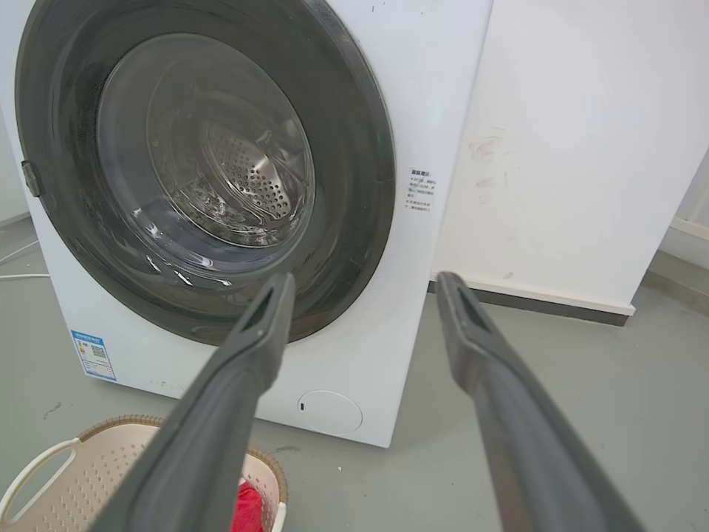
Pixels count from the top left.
[request] Which sits in front relative to the camera, the spot at [80, 47] or the spot at [73, 241]? Answer in JSON.
[reply] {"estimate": "spot at [80, 47]"}
[request] Depth to the spot at [445, 454], please. (in centimeters) Round it. Answer in JSON.
[reply] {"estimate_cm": 68}
[request] Please estimate how far the spot at [392, 312] lies from the spot at [162, 99]. (in centimeters) Round it. Answer in JSON.
[reply] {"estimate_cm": 42}
[request] farther from camera: the spot at [392, 312] than the spot at [562, 380]? Answer in JSON.
[reply] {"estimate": false}
[request] When you look at this photo, can you tell me which of the two, the spot at [162, 99] or the spot at [503, 259], is positioned farther away from the camera that took it? Answer in JSON.
[reply] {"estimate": "spot at [503, 259]"}
